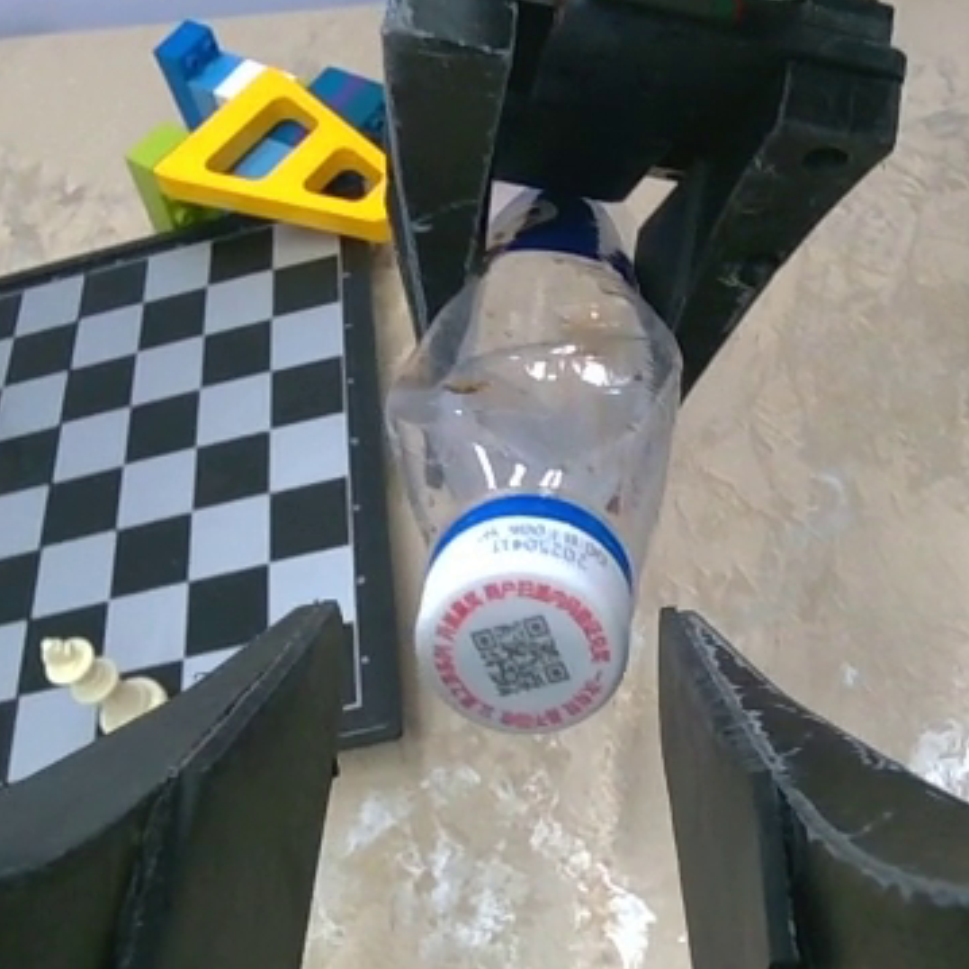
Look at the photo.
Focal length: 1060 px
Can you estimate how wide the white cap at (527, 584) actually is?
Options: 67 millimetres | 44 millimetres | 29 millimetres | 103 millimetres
29 millimetres
